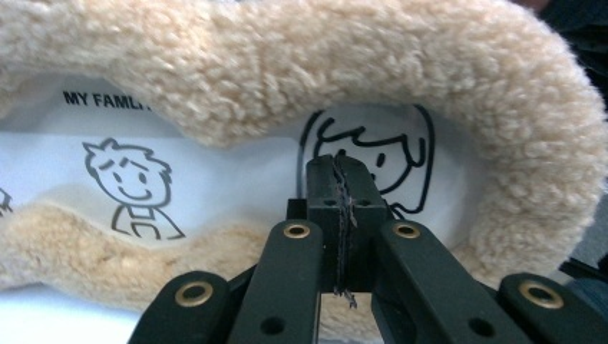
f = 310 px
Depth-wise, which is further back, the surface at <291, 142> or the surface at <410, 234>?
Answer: The surface at <291, 142>.
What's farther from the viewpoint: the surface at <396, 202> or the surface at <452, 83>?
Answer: The surface at <396, 202>.
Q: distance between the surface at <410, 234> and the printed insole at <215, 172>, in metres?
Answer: 0.093 m.
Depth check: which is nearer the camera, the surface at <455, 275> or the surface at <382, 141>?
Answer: The surface at <455, 275>.
